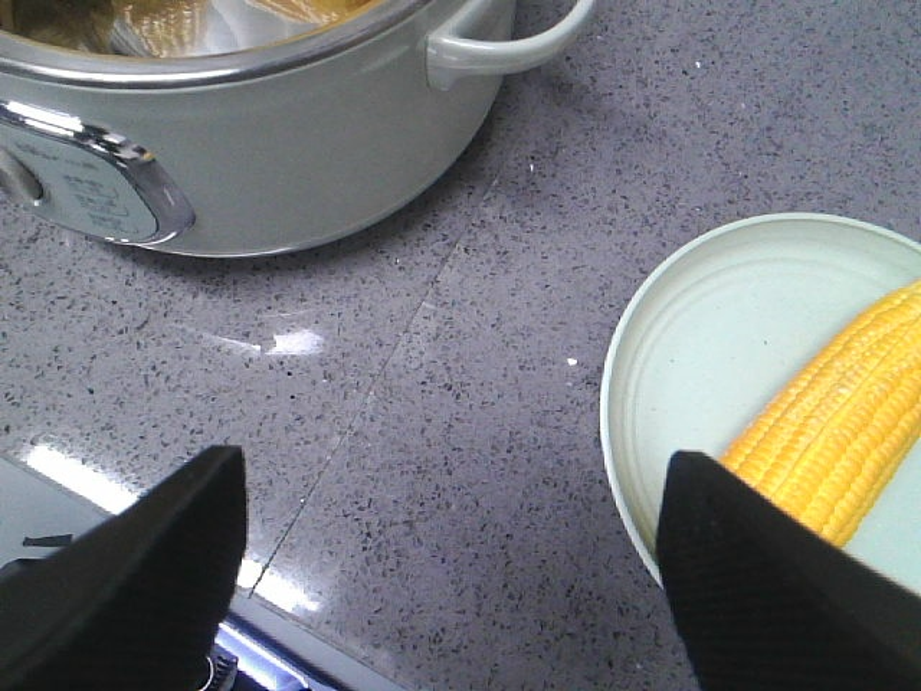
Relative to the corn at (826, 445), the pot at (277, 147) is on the left in the image.
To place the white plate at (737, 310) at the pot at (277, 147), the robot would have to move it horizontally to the left in the image.
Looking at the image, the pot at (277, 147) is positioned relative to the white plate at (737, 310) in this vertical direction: up.
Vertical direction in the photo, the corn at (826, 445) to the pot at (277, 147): up.
